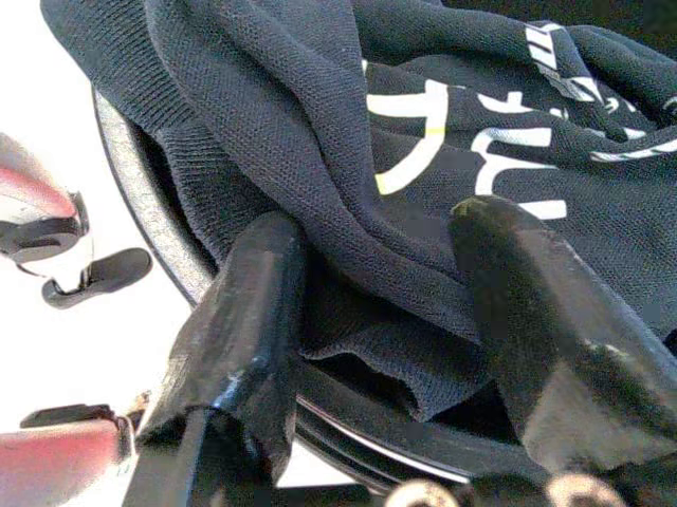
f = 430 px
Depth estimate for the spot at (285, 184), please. 89 mm.
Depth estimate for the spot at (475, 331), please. 90 mm.
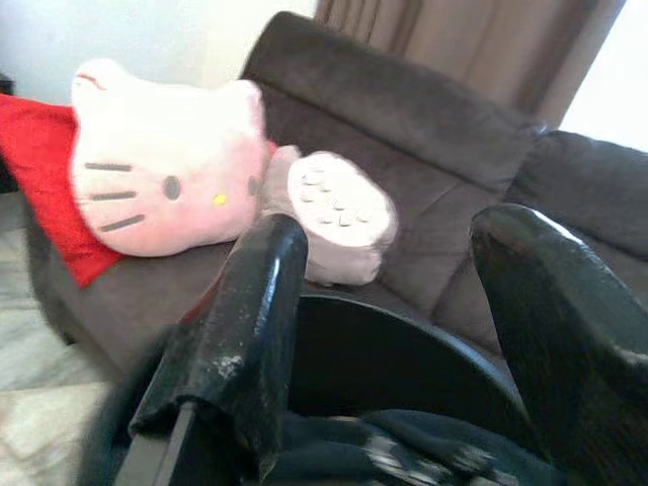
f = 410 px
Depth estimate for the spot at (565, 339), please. 65 mm.
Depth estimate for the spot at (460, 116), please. 926 mm.
